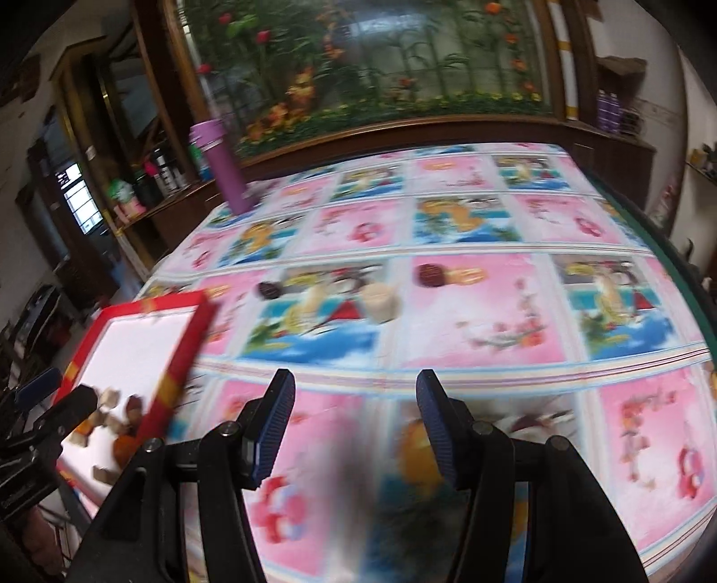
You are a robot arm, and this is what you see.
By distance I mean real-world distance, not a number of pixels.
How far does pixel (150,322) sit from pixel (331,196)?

roughly 351mm

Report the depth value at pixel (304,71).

Somewhere near 927mm.

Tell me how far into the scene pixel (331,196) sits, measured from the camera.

It's about 448mm away.

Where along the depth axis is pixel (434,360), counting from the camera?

Approximately 183mm.

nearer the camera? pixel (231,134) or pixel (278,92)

Pixel (278,92) sits closer.

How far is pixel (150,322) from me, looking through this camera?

Pixel (150,322) sits about 303mm away.

